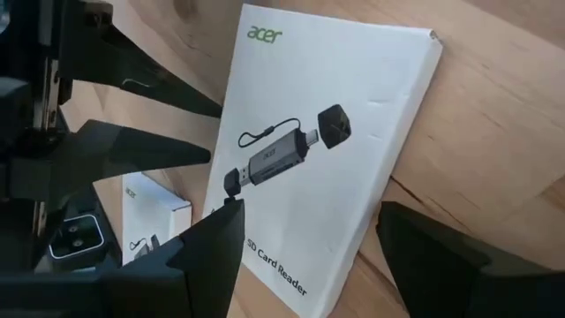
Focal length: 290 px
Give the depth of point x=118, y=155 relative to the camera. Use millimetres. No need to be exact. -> 139mm.
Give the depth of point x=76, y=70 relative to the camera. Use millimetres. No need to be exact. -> 109mm.
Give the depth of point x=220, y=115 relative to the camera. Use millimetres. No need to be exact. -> 154mm.
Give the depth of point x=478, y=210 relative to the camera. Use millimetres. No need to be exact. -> 89mm.
